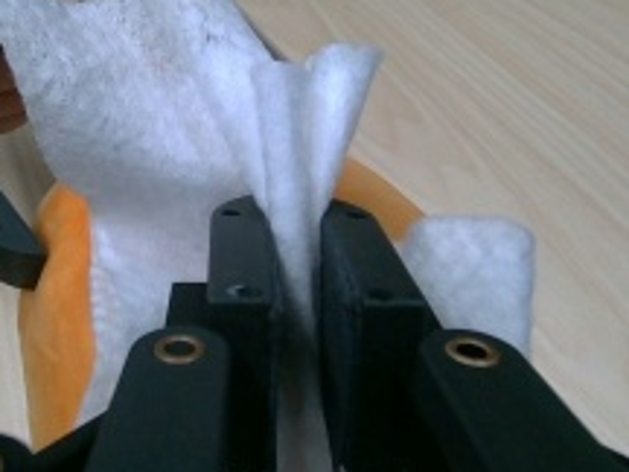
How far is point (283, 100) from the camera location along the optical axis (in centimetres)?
10.5

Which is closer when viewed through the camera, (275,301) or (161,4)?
(275,301)

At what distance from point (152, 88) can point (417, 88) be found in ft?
0.748

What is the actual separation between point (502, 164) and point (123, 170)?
0.212m

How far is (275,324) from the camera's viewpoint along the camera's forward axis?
0.257 ft

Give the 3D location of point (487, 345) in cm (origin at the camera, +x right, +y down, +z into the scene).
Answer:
(1.8, 1.2, 7.2)

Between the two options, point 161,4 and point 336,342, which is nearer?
point 336,342

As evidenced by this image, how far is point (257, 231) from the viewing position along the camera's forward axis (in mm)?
91

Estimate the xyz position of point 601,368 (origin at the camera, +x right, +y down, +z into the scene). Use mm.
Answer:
(95, 44, 231)

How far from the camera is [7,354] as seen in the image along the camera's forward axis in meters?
0.225

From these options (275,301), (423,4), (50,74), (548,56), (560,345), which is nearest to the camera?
(275,301)

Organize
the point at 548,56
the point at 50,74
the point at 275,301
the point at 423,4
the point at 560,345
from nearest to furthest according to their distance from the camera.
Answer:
the point at 275,301 → the point at 50,74 → the point at 560,345 → the point at 548,56 → the point at 423,4

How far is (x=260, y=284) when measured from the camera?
76 mm

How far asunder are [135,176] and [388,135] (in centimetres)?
20.2

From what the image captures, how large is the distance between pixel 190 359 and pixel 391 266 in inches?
1.18

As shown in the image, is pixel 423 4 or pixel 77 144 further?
pixel 423 4

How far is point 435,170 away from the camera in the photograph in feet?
0.941

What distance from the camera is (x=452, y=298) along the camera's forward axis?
3.83 inches

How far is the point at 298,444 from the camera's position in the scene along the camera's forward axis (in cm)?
8.9

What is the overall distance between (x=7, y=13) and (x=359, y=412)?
9.1 centimetres

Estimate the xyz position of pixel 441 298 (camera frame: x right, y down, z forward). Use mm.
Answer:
(18, 9, 98)

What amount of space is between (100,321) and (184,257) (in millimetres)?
19

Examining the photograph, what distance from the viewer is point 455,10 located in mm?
365
